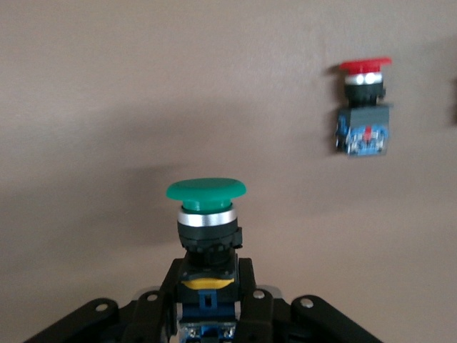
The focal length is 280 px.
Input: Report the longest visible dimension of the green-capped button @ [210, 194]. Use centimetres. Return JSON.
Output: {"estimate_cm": 3.6}
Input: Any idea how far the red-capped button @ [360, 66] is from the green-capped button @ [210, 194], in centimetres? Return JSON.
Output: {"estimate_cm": 16.9}
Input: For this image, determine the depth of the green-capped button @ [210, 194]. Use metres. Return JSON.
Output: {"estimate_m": 0.131}
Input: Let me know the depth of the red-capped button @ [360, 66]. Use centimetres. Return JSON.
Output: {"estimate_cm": 21.5}
